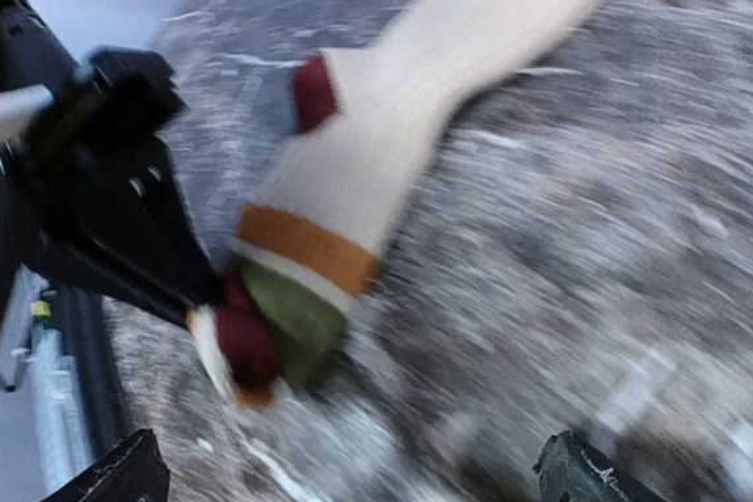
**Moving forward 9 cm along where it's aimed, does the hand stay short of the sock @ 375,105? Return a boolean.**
True

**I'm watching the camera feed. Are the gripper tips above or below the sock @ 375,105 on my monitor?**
Below

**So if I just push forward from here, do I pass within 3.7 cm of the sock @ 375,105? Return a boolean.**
False

